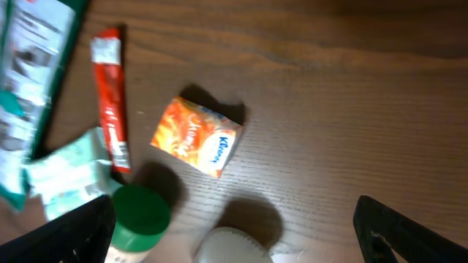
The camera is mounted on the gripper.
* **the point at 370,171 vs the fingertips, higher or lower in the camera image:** Higher.
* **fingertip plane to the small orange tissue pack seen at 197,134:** 4.7 inches.
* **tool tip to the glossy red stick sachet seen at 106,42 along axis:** 6.9 inches.
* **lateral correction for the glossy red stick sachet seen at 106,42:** 4.9 inches to the left.
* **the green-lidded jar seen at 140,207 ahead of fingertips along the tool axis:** 4.4 inches.
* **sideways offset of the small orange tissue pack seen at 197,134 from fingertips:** 1.2 inches to the left.
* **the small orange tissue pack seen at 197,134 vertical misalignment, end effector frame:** 0.8 inches down.
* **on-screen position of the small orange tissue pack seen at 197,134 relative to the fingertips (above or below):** Above.
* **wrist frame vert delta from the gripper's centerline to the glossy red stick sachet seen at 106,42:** 2.1 inches up.
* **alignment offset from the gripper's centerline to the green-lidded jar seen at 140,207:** 3.6 inches to the left, then 3.9 inches down.
